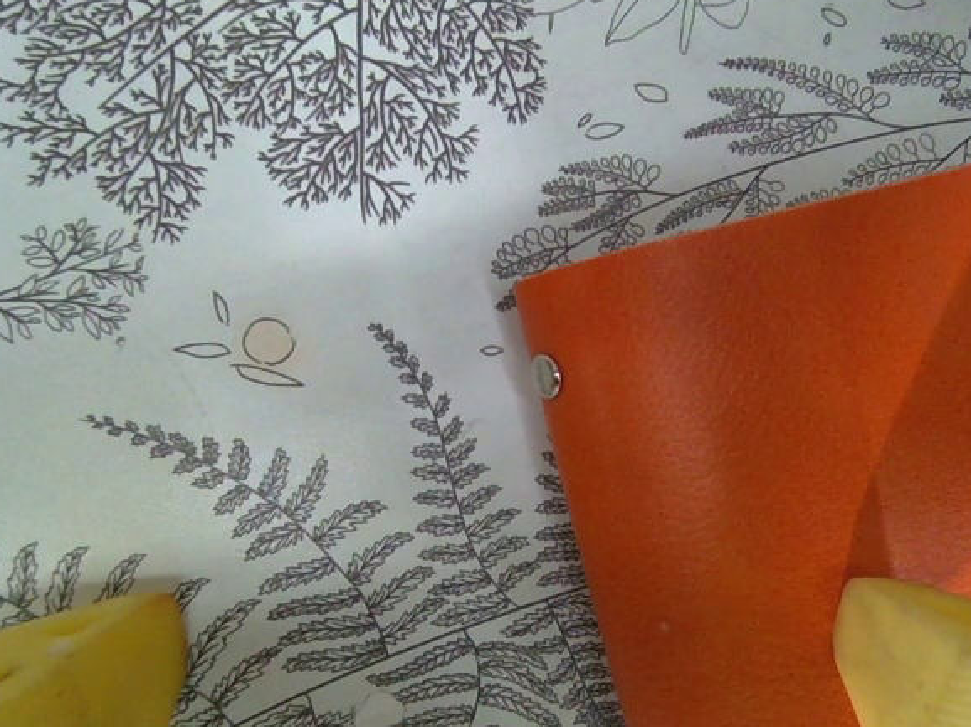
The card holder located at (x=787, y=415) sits 5 centimetres from the gripper's fingertips.
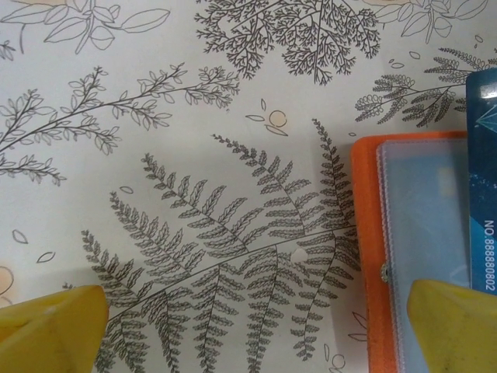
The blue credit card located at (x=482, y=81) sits 11 centimetres from the gripper's fingertips.
